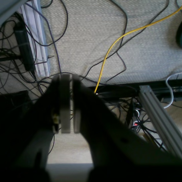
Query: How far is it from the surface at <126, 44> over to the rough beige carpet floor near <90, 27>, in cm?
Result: 19.1 centimetres.
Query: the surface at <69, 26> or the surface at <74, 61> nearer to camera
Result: The surface at <69, 26>.
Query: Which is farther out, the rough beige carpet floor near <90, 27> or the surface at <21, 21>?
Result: The rough beige carpet floor near <90, 27>.
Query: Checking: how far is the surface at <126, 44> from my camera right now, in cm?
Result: 66.9 centimetres.
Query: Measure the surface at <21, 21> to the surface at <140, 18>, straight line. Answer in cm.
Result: 47.1 centimetres.
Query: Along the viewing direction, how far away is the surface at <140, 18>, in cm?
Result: 59.9 centimetres.
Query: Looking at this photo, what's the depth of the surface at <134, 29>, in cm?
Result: 62.5 centimetres.
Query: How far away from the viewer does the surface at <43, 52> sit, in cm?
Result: 58.8 centimetres.
